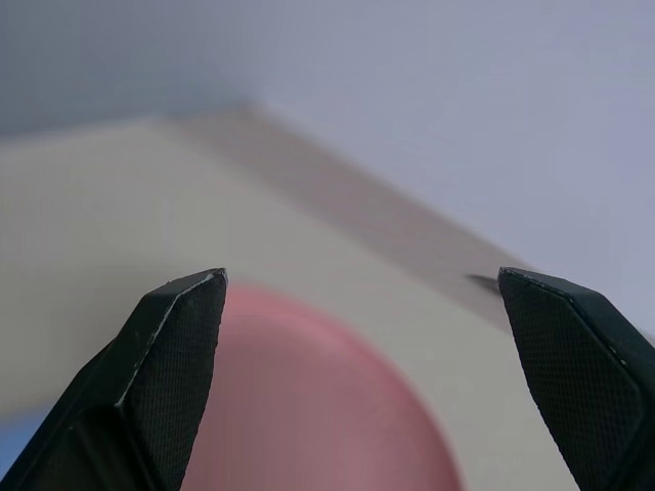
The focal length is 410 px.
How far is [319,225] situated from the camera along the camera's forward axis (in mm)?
401

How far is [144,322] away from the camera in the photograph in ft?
0.223

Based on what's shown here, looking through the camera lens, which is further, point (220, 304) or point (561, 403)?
point (220, 304)

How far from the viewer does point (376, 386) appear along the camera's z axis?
0.263 m

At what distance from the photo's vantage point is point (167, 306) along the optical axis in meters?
0.071

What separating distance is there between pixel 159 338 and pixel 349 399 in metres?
0.204

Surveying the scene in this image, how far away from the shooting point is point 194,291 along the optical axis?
81mm

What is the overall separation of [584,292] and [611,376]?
0.020 m

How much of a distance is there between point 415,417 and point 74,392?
0.756ft

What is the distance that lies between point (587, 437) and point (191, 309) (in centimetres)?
7.3

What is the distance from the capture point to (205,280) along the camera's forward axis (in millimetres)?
87

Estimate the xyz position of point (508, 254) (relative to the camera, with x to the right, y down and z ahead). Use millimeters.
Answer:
(245, 9, 547)

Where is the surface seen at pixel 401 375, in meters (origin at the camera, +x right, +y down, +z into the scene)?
(0.051, 0.088, 0.277)

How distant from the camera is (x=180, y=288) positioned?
7.9 centimetres

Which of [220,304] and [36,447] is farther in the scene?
[220,304]

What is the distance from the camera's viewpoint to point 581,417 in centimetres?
6.7

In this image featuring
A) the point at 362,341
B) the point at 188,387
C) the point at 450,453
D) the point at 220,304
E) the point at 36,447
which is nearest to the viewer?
the point at 36,447
